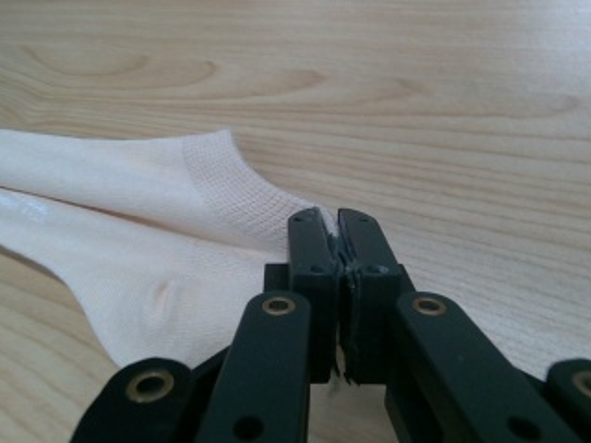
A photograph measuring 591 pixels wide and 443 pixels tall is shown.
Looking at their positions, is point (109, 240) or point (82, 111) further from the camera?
point (82, 111)

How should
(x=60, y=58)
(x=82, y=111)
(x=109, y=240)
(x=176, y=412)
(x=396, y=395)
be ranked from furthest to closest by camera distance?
(x=60, y=58) → (x=82, y=111) → (x=109, y=240) → (x=396, y=395) → (x=176, y=412)

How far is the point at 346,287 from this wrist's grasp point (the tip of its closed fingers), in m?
0.03

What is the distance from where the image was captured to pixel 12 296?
151 millimetres

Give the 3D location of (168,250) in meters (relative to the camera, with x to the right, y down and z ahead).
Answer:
(-0.039, 0.009, 0.124)

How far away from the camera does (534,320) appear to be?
0.321ft

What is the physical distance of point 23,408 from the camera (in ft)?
0.42

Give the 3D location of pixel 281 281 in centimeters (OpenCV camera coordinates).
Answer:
(-0.3, 1.3, 8.5)

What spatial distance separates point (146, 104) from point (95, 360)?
10.8cm

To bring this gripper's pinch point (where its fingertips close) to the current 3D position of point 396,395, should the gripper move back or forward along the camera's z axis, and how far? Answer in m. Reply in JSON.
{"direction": "back", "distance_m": 0.039}

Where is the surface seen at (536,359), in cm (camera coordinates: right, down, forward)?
(5.7, 3.3, 9.4)

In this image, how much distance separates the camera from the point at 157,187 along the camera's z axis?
0.432 ft

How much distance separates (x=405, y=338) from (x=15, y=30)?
11.53 inches

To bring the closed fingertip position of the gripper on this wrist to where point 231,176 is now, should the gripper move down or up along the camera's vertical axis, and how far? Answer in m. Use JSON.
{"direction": "up", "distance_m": 0.020}

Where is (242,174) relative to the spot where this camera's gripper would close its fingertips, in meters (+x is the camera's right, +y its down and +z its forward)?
(-0.025, -0.021, 0.011)

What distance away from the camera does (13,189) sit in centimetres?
17.1

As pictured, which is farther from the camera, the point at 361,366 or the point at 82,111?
the point at 82,111

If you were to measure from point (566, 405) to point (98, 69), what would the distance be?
0.22 meters

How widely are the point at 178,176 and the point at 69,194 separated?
0.178 ft

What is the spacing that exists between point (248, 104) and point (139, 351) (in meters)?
0.10

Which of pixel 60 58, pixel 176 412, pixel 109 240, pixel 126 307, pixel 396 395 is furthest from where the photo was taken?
pixel 60 58

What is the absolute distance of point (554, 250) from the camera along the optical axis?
0.10m

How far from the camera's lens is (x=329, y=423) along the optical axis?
3.99 inches

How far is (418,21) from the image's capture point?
152 mm

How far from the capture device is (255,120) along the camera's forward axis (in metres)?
0.15

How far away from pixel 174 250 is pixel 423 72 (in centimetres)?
10.4
